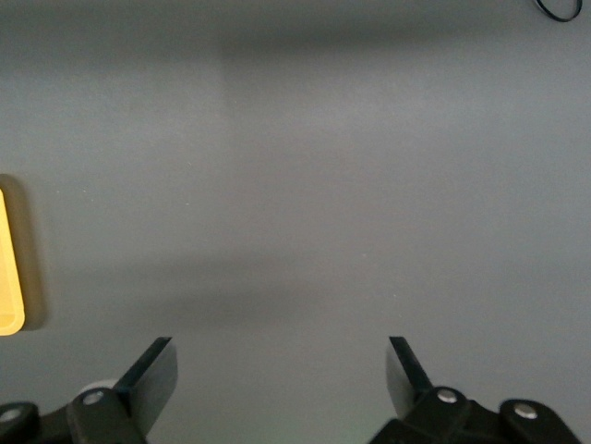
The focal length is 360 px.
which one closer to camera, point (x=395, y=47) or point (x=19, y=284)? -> point (x=395, y=47)
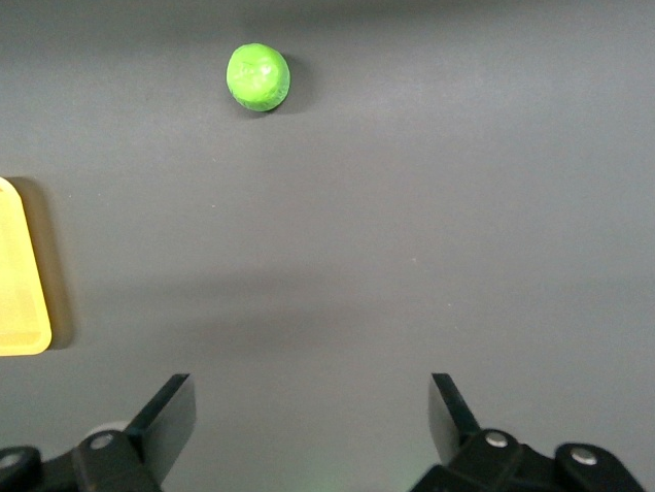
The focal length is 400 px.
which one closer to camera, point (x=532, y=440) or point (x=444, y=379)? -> point (x=444, y=379)
